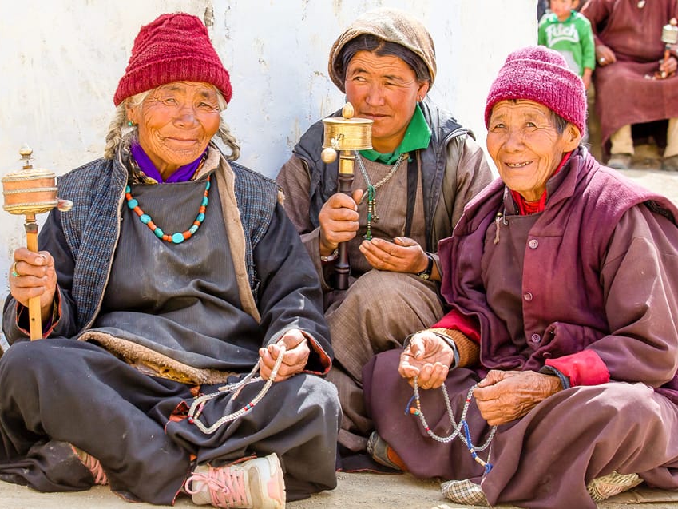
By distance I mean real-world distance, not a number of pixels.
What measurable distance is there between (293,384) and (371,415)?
607mm

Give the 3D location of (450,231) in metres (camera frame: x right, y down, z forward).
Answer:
(0.47, -0.10, 4.40)

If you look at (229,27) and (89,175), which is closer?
(89,175)

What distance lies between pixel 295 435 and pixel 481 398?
2.04 ft

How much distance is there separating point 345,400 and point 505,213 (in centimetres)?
91

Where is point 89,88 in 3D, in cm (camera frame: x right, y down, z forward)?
(-103, -68, 426)

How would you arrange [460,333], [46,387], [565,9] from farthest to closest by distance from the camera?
[565,9]
[460,333]
[46,387]

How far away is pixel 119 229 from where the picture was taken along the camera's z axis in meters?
3.64

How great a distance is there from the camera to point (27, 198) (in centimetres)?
318

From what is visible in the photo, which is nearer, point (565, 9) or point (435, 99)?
point (435, 99)

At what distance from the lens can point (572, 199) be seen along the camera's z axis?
3.57 meters

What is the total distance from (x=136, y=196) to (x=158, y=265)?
0.89 ft

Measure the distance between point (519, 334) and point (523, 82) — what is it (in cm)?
90

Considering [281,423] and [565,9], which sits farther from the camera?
[565,9]

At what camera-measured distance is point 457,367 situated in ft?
12.4

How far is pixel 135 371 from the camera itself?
3392 mm

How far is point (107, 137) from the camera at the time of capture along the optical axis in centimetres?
378

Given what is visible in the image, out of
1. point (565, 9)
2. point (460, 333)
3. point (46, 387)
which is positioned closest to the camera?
point (46, 387)

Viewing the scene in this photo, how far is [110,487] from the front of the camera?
3313 millimetres

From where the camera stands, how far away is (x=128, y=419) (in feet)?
10.6

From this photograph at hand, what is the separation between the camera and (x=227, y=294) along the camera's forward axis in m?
3.73

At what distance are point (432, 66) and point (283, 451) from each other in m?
1.80

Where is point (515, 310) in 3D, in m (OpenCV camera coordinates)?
(0.64, 0.20, 3.77)
